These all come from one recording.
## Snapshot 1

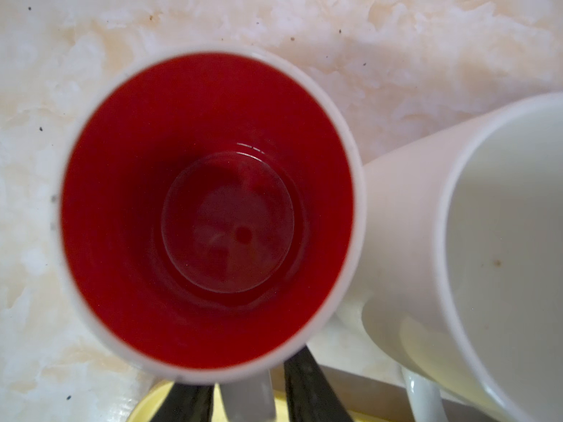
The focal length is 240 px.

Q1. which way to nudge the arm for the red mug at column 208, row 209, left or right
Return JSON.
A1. {"value": "left"}

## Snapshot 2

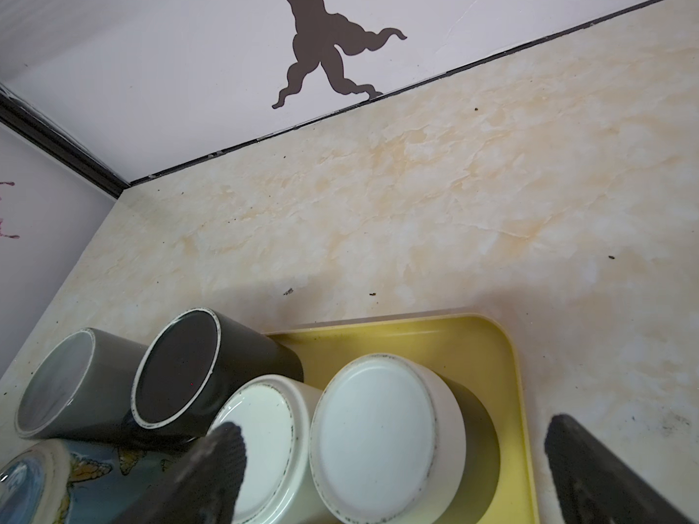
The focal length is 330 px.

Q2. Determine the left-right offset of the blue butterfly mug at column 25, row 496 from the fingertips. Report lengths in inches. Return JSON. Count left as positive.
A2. {"left_in": 8.9}

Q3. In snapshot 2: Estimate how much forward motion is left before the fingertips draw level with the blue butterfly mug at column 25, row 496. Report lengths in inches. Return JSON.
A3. {"value_in": 2.2}

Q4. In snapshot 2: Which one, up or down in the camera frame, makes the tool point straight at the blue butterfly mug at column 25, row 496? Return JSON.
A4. {"value": "down"}

